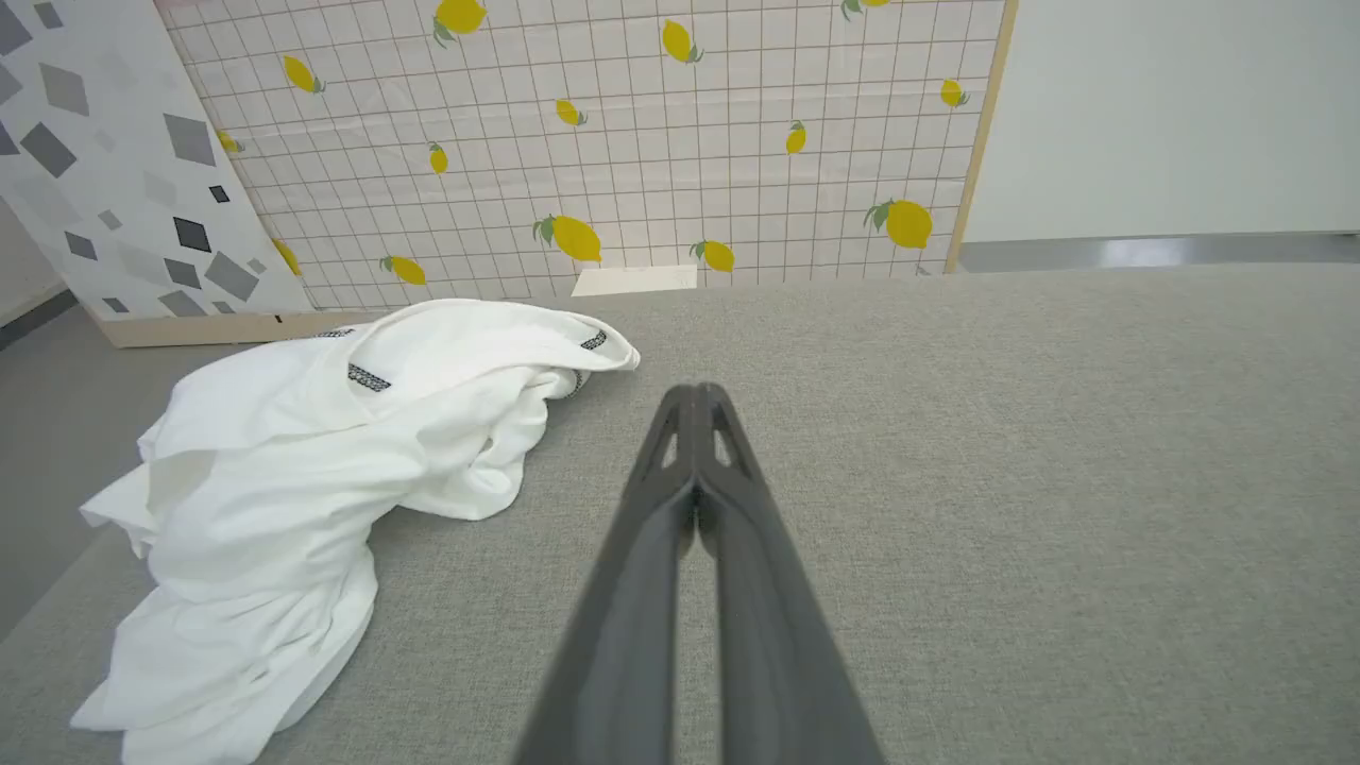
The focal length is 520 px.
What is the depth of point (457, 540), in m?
0.25
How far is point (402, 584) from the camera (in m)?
0.24
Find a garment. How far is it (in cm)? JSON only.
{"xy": [319, 478], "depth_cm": 21.0}
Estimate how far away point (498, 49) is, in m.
0.77
